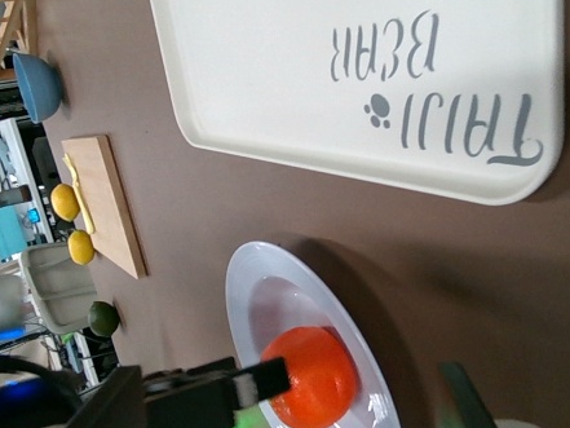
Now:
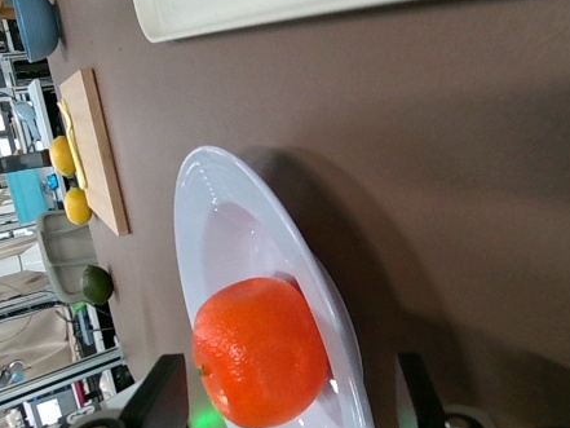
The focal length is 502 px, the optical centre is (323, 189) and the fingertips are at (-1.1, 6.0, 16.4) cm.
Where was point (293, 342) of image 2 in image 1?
[334, 372]
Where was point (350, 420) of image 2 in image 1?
[381, 422]
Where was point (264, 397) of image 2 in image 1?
[313, 408]
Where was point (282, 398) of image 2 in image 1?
[325, 409]
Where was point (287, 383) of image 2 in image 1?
[329, 399]
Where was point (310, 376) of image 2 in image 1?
[345, 395]
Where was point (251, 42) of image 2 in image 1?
[287, 171]
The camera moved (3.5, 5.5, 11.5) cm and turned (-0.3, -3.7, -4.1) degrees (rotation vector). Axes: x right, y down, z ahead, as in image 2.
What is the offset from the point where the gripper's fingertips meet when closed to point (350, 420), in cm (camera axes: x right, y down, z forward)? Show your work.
Same point in image 1: (381, 422)
Lens distortion: small
Without the rotation = (381, 422) rotated by (0.3, 3.7, 4.1) degrees = (397, 426)
Disparity in x = 397 - 350 = 47 px
Pixels from centre = 397 - 323 = 74 px
Depth = (focal length * move right - pixels from centre * move ahead) / disparity = (502 * 3.5 - 74 * 11.5) / 47 = (1757 - 851) / 47 = 906 / 47 = 19.3 cm
Right of the camera = (x - centre x) * depth / focal length = (350 - 323) * 19.3 / 502 = 1.0 cm
Down from the camera = (y - centre y) * depth / focal length = (420 - 189) * 19.3 / 502 = 8.9 cm
From the fingertips = (right, down, depth) - fingertips = (1.0, 8.9, 19.3) - (-1.1, 6.0, 16.4) = (2.1, 2.9, 2.9) cm
If I closed now, would that point be between the fingertips? no
